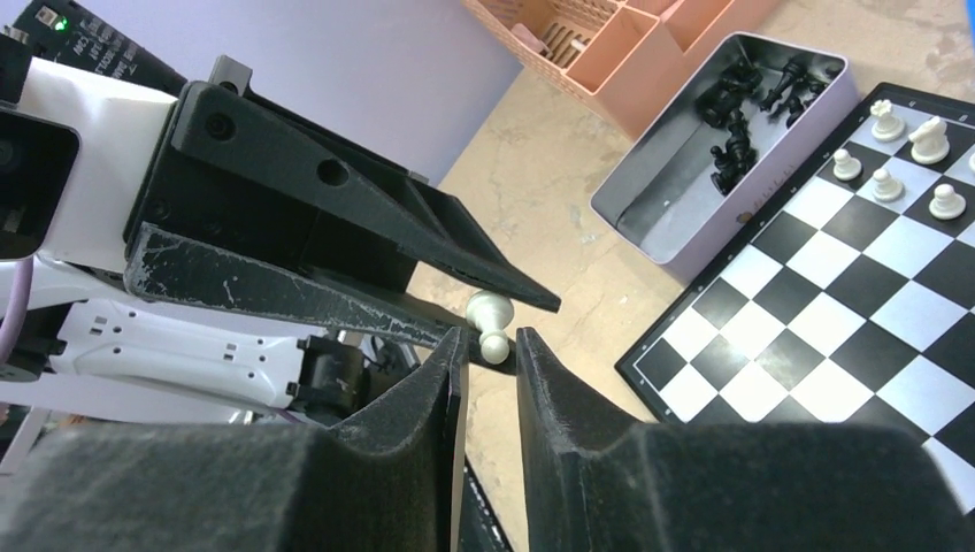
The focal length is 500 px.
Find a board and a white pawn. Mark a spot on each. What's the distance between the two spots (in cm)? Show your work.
Board: at (818, 330), depth ≈ 31.7 cm
White pawn: at (489, 307), depth ≈ 15.6 cm
Offset across the image ≈ 20.9 cm
Depth offset = 31.7 − 15.6 = 16.1 cm
Total distance = √(offset across the image² + depth offset²) = √(20.9² + 16.1²) = 26.4 cm
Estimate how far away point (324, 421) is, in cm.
51.5
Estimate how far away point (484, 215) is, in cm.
65.2
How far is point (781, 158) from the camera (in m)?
0.357
